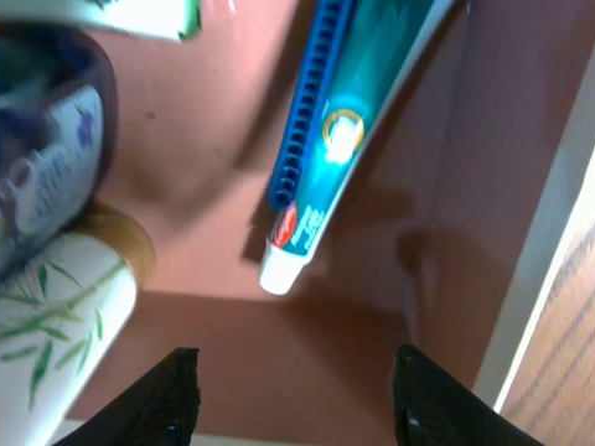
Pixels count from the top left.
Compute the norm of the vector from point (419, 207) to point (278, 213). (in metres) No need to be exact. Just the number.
0.06

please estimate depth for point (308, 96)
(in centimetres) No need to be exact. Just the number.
15

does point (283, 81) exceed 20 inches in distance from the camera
Nope.

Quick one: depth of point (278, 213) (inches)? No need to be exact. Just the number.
7

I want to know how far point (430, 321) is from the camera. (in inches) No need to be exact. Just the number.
6

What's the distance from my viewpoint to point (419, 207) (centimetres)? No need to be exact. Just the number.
18

